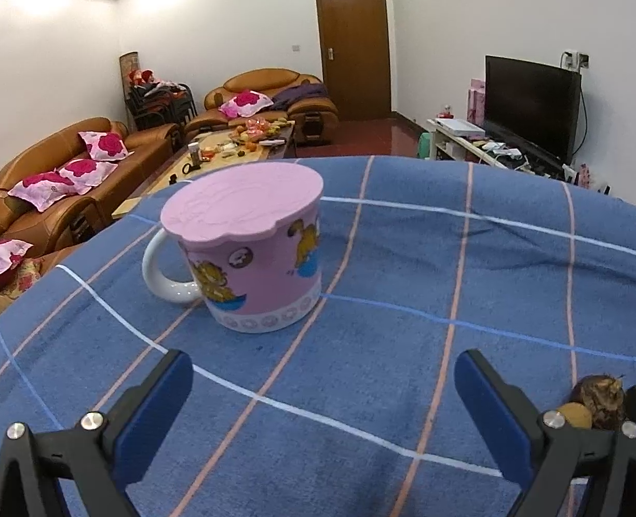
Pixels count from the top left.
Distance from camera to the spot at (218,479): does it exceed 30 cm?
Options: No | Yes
No
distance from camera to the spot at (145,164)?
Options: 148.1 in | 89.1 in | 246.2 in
89.1 in
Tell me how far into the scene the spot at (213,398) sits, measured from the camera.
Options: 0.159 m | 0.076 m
0.159 m
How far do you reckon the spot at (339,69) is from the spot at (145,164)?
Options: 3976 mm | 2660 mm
2660 mm
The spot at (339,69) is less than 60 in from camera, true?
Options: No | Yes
No
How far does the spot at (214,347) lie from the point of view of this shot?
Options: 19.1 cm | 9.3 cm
19.1 cm
